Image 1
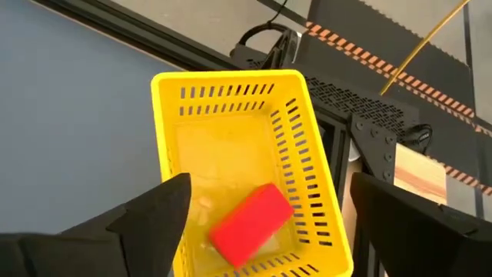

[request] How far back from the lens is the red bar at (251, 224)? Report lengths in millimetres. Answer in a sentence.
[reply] It's 181 mm away.
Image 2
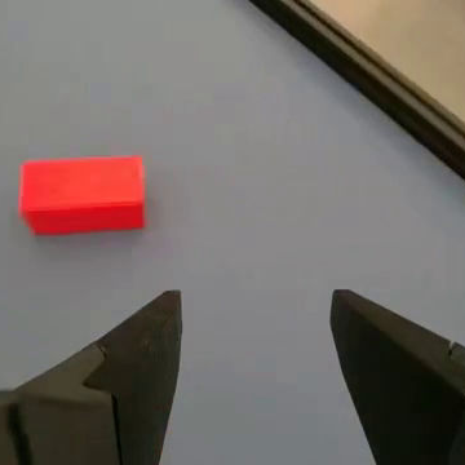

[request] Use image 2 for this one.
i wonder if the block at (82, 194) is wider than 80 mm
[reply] No
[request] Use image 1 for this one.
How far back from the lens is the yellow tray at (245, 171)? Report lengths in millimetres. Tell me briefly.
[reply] Maybe 218 mm.
